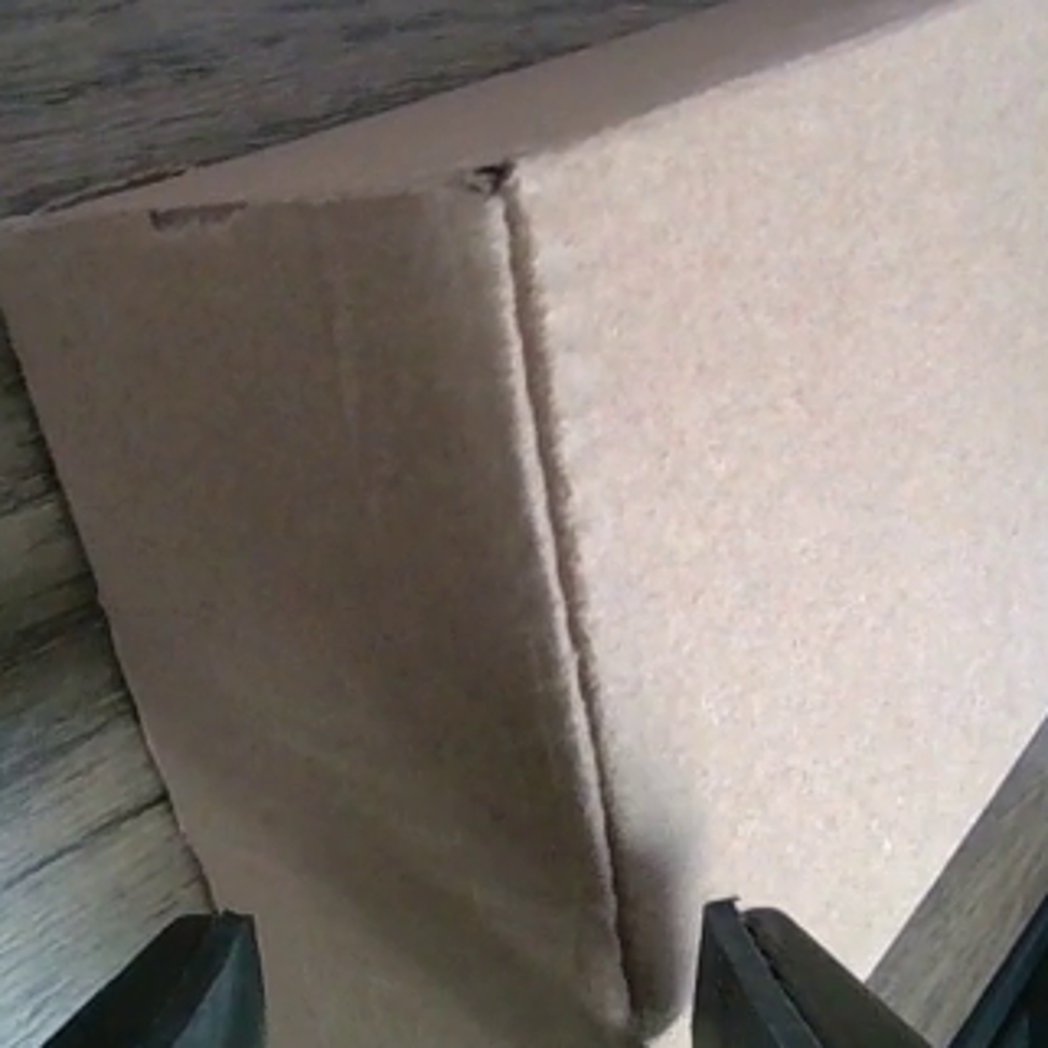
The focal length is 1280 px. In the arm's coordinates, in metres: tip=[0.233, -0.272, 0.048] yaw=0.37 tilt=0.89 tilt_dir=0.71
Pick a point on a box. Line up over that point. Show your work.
Box: pixel (625, 461)
Spot straight below the gripper: (481, 986)
Gap right in the image ≈ 0.000 m
Gap up in the image ≈ 0.040 m
Image right, in the arm's axes = (cos(yaw), sin(yaw)) = (cos(0.37), sin(0.37)) = (0.932, 0.362)
Image up, in the arm's axes = (-sin(yaw), cos(yaw)) = (-0.362, 0.932)
Move = gap right × image right + gap up × image up = 0.000 × (0.932, 0.362) + 0.040 × (-0.362, 0.932) = (-0.014, 0.037) m
New position = tip + move = (0.233, -0.272) + (-0.014, 0.037) = (0.219, -0.235) m
Length of the move = √((-0.014)² + 0.037²) = 0.040 m
Lined up to begin with (within 0.02 m)? 0.040 ≥ 0.02, so no
